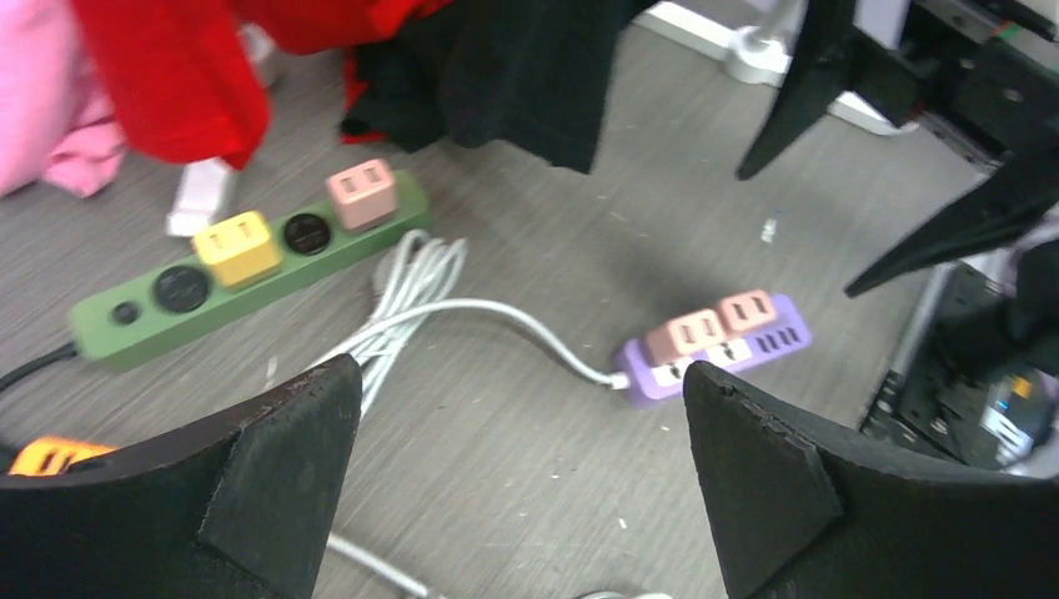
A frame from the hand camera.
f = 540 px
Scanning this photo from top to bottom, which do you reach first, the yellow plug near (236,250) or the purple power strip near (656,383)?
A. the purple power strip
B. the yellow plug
B

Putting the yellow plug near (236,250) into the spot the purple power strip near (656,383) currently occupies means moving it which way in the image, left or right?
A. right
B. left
A

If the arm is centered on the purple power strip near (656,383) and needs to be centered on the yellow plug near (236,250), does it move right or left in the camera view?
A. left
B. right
A

